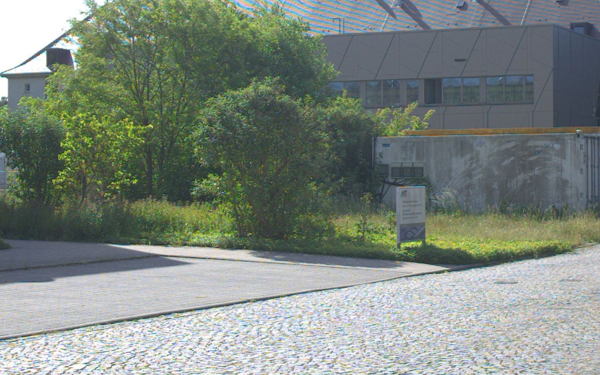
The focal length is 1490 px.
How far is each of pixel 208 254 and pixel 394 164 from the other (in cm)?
1714

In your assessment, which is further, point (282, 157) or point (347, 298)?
point (282, 157)

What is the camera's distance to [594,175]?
129 feet

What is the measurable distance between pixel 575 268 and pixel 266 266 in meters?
5.33

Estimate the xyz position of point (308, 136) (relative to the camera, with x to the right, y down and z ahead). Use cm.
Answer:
(16, -94, 2764)

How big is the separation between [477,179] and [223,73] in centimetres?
795

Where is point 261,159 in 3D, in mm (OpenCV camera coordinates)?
(-722, -519, 27667)

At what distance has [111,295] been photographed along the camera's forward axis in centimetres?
1800

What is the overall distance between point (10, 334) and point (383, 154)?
95.0 feet

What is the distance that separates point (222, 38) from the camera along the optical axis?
42.8 m

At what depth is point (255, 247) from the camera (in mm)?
26851

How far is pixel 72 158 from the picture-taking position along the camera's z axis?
101 ft

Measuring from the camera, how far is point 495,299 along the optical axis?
17.8 metres

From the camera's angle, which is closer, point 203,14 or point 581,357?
point 581,357

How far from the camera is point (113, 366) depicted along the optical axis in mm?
11390

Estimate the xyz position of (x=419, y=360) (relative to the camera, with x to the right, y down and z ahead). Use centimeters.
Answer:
(94, 135, 1172)

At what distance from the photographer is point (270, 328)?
14.4m

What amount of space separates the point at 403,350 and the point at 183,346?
1881mm

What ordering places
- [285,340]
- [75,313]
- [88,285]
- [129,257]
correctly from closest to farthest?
[285,340] < [75,313] < [88,285] < [129,257]

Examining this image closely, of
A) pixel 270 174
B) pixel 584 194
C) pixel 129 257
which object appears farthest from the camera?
pixel 584 194

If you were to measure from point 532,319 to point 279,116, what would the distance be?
12530 mm

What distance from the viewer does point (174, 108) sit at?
44132 mm

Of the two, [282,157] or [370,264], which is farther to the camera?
[282,157]
